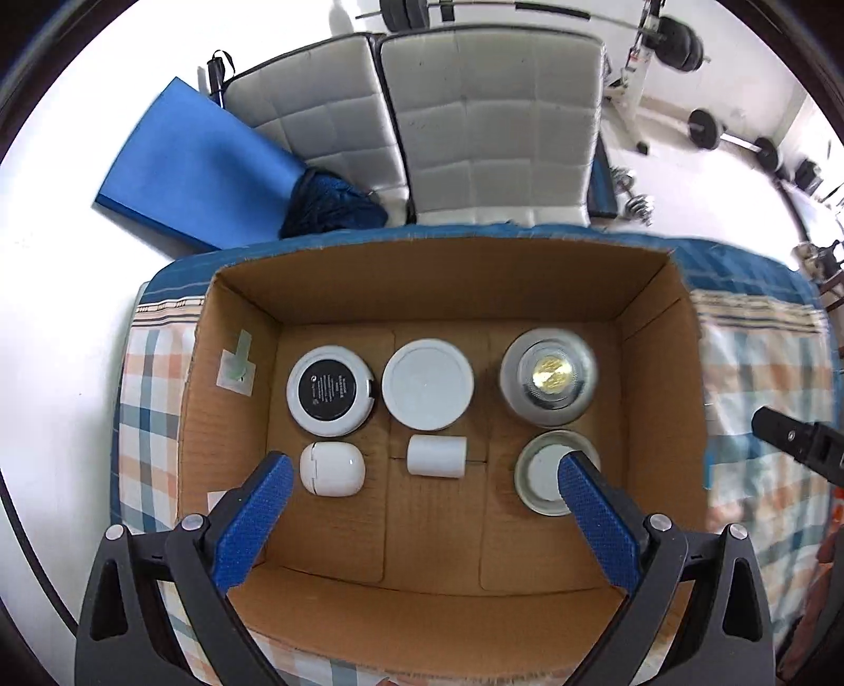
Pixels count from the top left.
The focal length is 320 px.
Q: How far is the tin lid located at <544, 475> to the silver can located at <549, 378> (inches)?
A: That's roughly 2.9 in.
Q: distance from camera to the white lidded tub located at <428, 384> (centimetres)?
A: Close to 23.2 cm.
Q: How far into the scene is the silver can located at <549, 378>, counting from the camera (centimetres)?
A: Close to 19.9 cm.
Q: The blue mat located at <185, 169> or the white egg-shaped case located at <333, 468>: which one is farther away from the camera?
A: The blue mat is further away.
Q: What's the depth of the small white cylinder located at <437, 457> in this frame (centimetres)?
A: 22.8 cm or so.
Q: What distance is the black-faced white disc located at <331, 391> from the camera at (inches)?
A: It's 9.7 in away.
